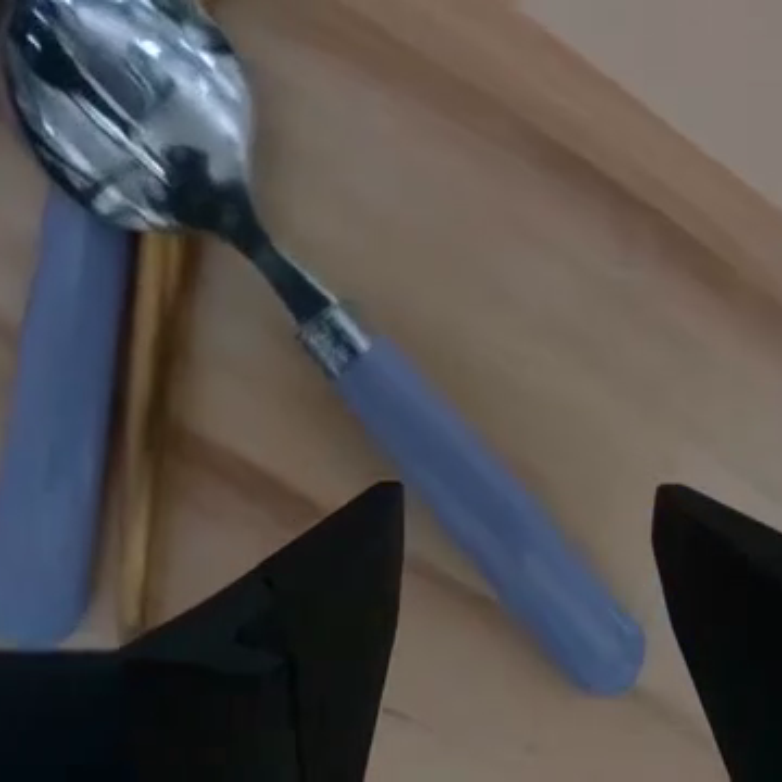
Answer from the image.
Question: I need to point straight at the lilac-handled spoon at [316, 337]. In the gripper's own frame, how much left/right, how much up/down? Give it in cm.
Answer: left by 3.8, then up by 2.3

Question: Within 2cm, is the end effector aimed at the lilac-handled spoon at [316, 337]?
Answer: no

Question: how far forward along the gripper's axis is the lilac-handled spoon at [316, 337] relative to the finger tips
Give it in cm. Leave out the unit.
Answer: 2.2

